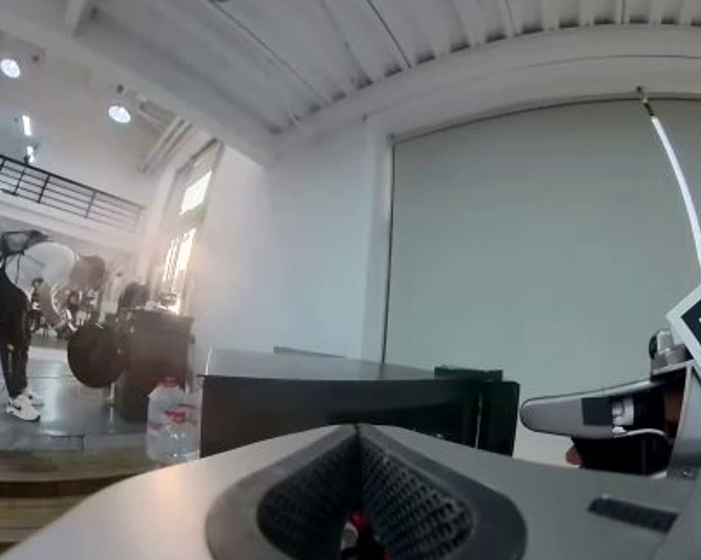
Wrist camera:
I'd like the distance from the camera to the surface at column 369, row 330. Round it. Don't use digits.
One hundred fifty-four centimetres.
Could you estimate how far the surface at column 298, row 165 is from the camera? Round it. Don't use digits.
Two hundred twenty-nine centimetres.
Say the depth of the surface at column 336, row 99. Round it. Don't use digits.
Two hundred eight centimetres.
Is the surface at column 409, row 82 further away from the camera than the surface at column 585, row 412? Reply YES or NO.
YES.
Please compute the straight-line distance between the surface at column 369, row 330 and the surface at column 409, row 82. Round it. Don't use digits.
One hundred eighty-two centimetres.
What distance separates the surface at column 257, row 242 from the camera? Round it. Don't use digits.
Two hundred thirty-five centimetres.
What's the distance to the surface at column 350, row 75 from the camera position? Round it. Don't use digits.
One hundred eighty-three centimetres.
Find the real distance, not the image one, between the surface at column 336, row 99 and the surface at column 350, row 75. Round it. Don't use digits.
Twenty-nine centimetres.
